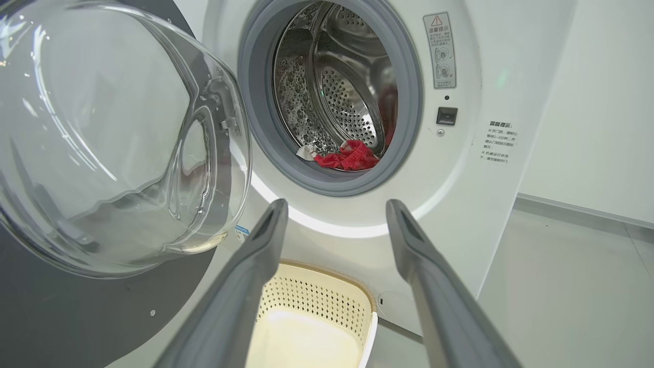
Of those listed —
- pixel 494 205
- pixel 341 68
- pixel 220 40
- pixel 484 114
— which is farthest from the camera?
pixel 341 68

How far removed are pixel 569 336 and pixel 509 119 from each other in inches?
21.57

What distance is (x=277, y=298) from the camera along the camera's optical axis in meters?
0.575

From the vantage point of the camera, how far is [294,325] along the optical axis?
0.560 m

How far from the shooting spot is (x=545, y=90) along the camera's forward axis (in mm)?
231

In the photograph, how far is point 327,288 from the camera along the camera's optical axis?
0.527 metres

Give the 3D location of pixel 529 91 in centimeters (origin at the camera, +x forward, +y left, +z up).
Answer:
(23.8, -19.5, 10.6)

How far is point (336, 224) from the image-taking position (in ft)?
1.584

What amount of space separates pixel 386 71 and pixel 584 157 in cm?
60.3

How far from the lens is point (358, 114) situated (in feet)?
2.399

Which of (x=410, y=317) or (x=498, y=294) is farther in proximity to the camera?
(x=498, y=294)

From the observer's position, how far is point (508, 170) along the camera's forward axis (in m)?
0.283

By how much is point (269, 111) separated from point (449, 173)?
34.2 cm

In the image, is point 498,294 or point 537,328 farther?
point 498,294

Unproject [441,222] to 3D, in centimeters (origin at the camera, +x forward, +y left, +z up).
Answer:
(35.5, -16.1, -2.9)

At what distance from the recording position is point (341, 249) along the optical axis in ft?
1.604

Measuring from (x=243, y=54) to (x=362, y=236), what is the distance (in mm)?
357

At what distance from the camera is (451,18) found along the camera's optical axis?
25.1 cm

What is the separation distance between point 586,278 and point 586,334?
184 millimetres

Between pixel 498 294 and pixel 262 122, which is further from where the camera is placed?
pixel 498 294

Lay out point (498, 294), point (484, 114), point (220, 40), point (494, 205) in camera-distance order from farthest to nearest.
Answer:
point (498, 294) → point (220, 40) → point (494, 205) → point (484, 114)

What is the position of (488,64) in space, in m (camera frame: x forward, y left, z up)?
(0.243, -0.158, 0.134)

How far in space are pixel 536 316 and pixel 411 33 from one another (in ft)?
2.100
